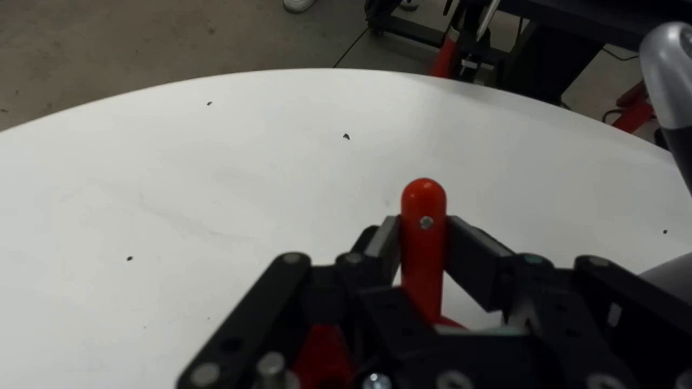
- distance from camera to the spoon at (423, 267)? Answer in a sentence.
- That's 15.9 cm.
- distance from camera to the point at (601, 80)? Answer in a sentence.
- That's 141.1 cm.
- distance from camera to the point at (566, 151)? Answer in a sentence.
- That's 31.5 cm.
